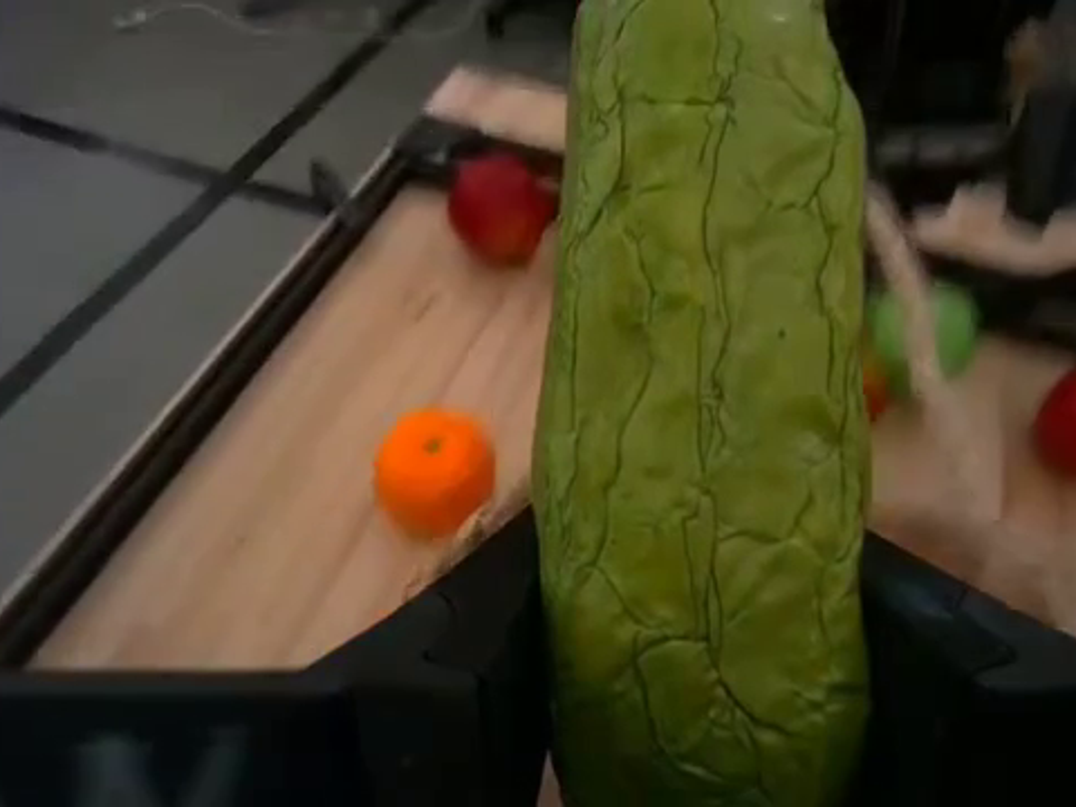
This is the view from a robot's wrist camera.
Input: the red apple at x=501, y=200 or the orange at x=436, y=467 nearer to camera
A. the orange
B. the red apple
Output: A
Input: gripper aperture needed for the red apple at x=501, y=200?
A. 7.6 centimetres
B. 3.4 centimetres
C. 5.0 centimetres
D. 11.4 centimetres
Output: A
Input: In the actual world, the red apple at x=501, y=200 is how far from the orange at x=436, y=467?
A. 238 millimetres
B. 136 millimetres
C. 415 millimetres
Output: A
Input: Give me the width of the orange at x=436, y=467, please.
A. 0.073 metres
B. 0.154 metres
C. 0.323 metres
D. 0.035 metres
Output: A
